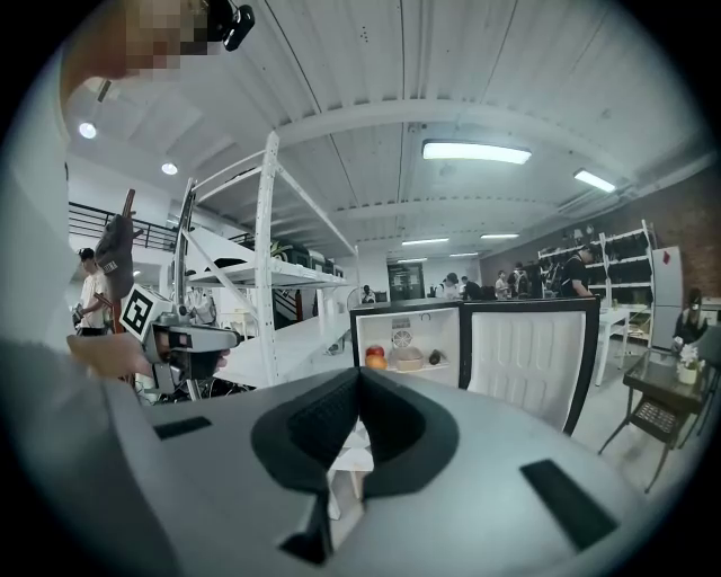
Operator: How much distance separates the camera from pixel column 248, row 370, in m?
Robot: 0.59
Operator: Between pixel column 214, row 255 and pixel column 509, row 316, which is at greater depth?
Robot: pixel column 214, row 255
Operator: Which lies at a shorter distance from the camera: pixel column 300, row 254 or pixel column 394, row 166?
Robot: pixel column 300, row 254
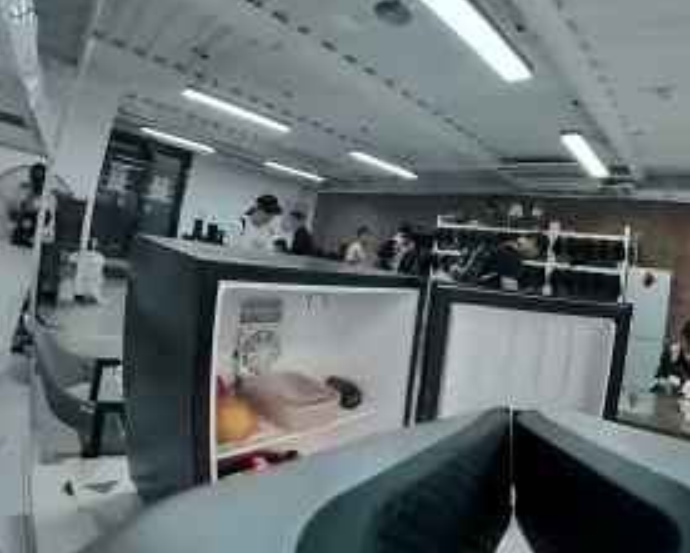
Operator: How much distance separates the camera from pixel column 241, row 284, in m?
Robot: 0.48
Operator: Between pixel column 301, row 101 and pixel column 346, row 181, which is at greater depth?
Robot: pixel column 346, row 181
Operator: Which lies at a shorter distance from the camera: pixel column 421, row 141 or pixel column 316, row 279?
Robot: pixel column 316, row 279
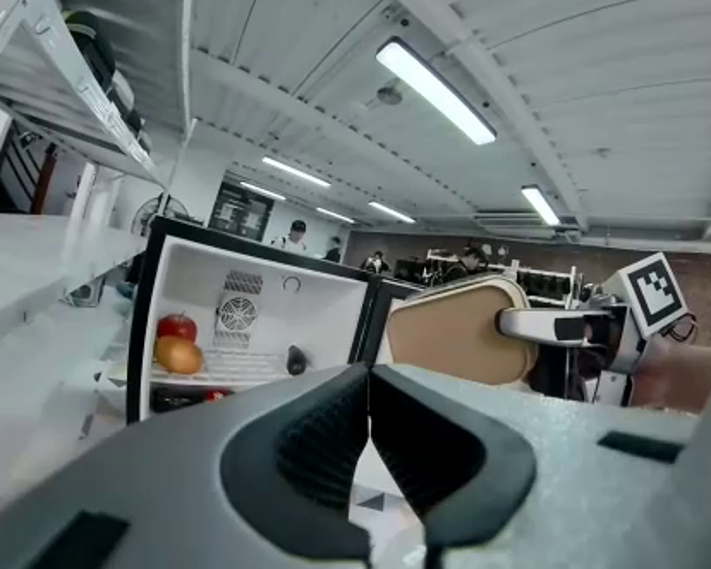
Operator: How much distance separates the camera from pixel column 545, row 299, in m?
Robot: 3.44
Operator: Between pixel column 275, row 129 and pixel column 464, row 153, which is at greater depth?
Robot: pixel column 275, row 129
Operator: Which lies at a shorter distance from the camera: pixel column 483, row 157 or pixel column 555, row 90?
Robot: pixel column 555, row 90
